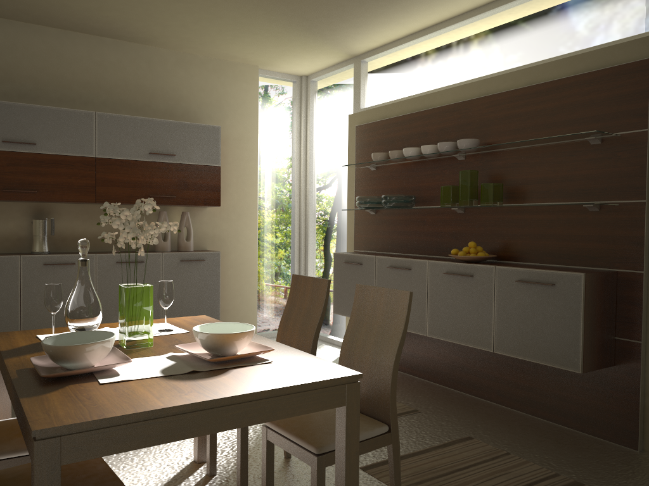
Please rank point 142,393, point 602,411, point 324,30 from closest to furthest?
point 142,393 → point 602,411 → point 324,30

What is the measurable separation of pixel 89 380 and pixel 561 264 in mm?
2954

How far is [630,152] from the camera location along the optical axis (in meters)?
3.27

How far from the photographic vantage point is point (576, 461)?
3107 mm

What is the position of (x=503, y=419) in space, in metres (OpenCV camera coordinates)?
(1.20, 1.18, 3.77)

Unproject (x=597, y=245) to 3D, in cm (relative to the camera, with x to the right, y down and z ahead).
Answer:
(167, 1, 344)

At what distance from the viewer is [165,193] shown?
519 centimetres

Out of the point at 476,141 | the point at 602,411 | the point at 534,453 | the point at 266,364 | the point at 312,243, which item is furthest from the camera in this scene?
the point at 312,243

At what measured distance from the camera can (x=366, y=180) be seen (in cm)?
533

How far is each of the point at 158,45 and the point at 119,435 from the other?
4.72m

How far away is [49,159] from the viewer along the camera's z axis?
4.64m

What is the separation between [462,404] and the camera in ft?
13.4

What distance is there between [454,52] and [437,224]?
4.68 feet

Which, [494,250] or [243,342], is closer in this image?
[243,342]

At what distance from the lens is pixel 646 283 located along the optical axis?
127 inches

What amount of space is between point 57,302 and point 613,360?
304 centimetres

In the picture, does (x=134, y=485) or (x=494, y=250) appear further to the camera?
(x=494, y=250)

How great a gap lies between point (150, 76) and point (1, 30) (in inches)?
49.7

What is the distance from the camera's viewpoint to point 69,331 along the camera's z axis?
8.46 ft

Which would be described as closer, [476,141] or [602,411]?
[602,411]

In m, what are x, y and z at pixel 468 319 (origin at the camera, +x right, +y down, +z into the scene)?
(0.98, 0.52, 3.85)

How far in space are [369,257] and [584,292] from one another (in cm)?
193

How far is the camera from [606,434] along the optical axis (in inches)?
134
